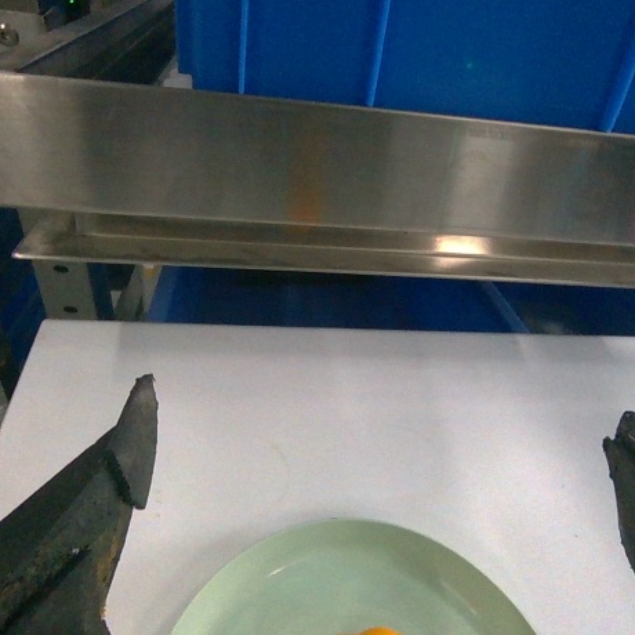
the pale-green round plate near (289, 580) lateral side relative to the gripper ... left
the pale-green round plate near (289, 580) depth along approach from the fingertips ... 97 mm
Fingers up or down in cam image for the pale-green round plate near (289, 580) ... down
